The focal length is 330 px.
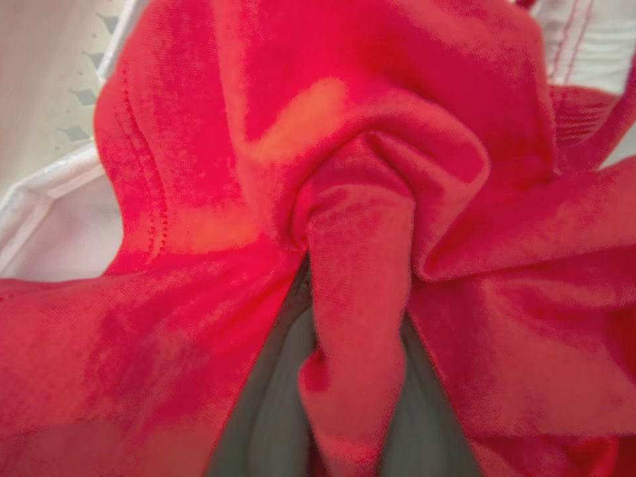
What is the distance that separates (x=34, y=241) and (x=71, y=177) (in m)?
0.023

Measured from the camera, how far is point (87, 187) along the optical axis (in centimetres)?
10.8

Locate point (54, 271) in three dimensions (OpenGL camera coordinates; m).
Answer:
(-0.086, -0.011, -0.108)

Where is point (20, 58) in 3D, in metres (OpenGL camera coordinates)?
(-0.078, 0.047, -0.083)

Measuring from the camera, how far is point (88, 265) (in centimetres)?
11.3

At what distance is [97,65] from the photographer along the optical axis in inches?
3.95

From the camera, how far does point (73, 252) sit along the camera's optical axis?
111 millimetres

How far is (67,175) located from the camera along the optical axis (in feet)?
0.337

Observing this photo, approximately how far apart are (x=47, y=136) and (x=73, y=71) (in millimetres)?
21

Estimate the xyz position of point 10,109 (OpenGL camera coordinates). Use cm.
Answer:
(-8.3, 3.5, -8.6)

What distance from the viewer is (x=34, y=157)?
9.6cm

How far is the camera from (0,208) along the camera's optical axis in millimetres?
92

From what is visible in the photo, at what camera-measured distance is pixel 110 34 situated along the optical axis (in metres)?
0.099

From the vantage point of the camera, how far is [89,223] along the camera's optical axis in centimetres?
11.2
